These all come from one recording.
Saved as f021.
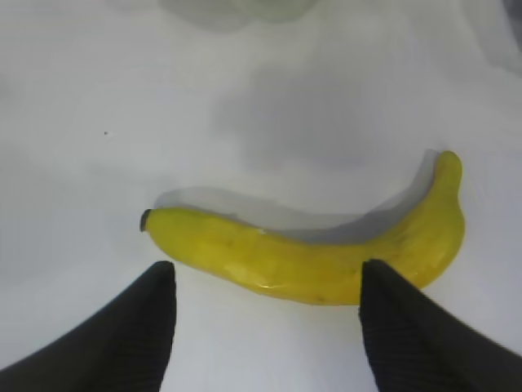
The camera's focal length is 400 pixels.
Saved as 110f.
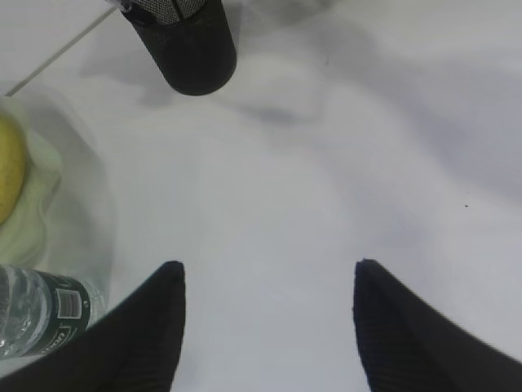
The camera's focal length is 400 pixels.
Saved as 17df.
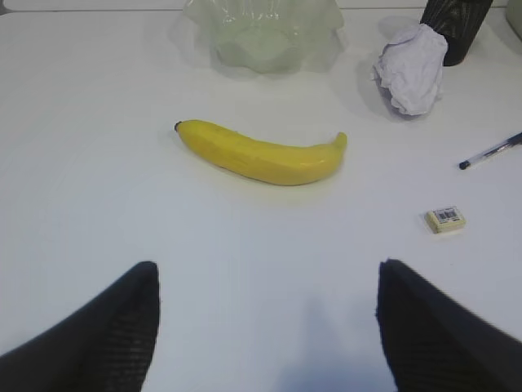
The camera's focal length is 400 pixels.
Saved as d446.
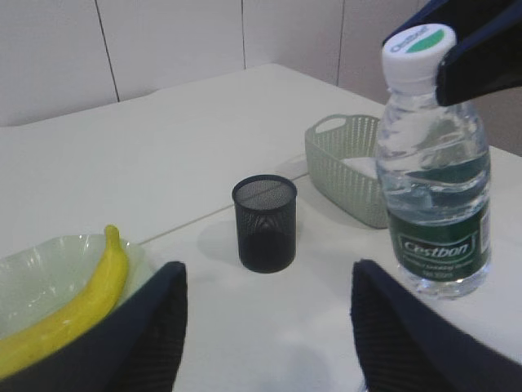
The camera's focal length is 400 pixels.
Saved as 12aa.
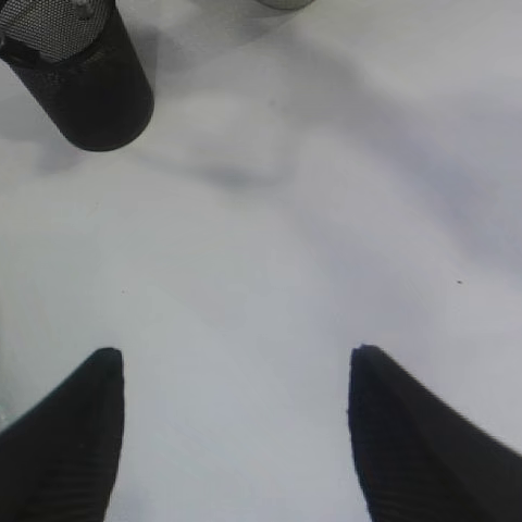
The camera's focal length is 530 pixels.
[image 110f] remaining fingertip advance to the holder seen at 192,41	25 cm
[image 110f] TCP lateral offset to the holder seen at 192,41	6 cm left
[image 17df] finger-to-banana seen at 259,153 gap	30 cm
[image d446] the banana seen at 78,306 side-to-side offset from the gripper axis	21 cm left
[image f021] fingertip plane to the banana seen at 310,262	9 cm
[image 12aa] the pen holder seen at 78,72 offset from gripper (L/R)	9 cm left
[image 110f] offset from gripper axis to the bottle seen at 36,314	15 cm left / 10 cm down
